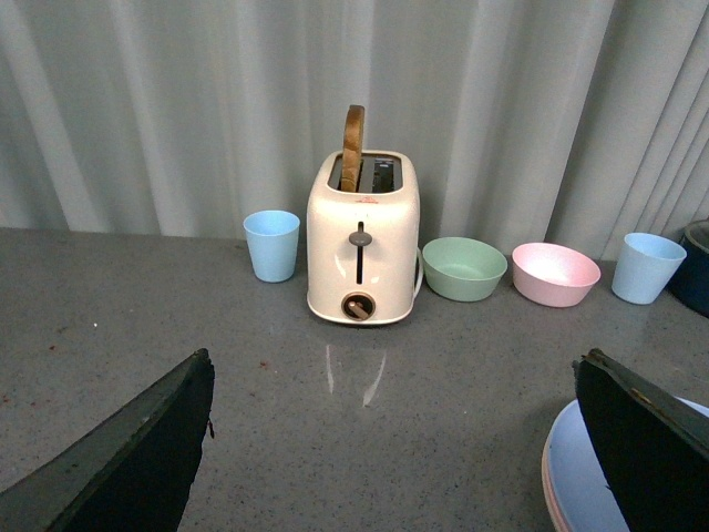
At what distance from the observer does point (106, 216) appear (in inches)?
29.12

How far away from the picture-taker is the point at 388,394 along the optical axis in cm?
46.5

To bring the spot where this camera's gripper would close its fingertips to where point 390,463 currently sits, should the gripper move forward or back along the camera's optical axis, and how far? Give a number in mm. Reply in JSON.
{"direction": "forward", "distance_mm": 290}

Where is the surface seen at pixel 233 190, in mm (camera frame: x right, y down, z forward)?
(-194, -132, 708)

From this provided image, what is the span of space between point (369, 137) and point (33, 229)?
0.61 meters

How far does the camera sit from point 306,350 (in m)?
0.52

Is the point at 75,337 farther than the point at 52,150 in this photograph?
No

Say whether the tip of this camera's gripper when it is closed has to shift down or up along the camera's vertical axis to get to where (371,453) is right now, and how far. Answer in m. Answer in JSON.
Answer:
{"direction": "down", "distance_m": 0.143}

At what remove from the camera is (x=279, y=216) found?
0.66m

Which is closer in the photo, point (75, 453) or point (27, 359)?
point (75, 453)

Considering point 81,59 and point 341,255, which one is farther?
point 81,59

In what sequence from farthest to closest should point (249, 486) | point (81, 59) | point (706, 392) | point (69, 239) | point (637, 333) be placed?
1. point (69, 239)
2. point (81, 59)
3. point (637, 333)
4. point (706, 392)
5. point (249, 486)

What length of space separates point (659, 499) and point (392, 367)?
16.85 inches

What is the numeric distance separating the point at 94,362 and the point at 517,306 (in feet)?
1.74

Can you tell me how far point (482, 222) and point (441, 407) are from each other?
0.37 metres

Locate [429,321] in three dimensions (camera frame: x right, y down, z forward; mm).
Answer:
(97, 64, 572)

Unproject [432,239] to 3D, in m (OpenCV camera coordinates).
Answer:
(0.129, -0.054, 0.728)

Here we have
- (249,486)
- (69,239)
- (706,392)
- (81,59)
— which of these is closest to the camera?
(249,486)

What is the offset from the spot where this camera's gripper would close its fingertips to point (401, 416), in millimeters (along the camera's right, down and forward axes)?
(38, 121, 338)

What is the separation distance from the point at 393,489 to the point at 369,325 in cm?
22.3

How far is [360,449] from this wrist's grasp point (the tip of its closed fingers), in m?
0.33

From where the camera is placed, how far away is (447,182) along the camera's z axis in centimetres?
66.3

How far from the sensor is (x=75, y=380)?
465 millimetres

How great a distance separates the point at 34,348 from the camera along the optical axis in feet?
1.66

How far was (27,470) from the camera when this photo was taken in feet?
1.23

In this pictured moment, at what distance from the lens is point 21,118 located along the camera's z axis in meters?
0.66

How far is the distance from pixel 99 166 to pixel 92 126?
6.2cm
